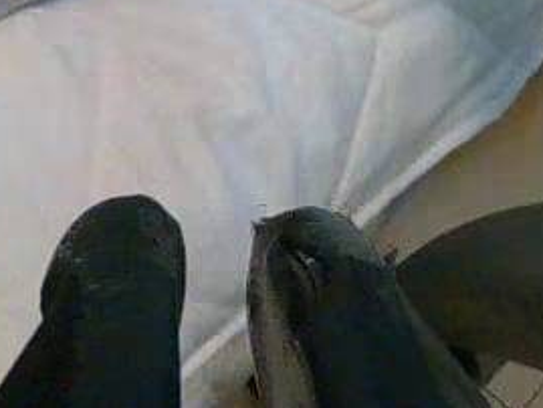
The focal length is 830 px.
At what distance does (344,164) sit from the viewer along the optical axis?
1.215 feet

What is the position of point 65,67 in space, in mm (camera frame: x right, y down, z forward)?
(-75, -49, 290)

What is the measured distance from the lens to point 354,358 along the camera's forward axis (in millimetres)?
71

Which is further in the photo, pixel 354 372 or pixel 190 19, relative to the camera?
pixel 190 19

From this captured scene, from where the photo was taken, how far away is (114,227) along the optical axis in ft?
0.301

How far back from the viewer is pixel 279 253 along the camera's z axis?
8.5 centimetres

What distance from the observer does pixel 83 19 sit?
29.8 cm

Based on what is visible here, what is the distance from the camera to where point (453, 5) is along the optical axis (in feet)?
1.339

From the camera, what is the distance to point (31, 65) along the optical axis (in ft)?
0.934

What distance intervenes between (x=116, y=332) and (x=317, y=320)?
0.018 m

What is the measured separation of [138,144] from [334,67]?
0.103 meters

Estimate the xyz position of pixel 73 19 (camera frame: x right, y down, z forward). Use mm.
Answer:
(-74, -68, 296)

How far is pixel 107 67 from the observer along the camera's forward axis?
0.296 meters

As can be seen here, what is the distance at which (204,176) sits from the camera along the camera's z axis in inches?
12.37

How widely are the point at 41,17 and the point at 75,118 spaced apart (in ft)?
0.136

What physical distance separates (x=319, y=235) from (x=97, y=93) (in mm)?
222

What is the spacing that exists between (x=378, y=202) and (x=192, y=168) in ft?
0.368

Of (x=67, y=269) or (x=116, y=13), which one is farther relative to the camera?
(x=116, y=13)

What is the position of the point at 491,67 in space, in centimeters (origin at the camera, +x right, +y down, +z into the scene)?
(10.8, -6.9, 43.1)
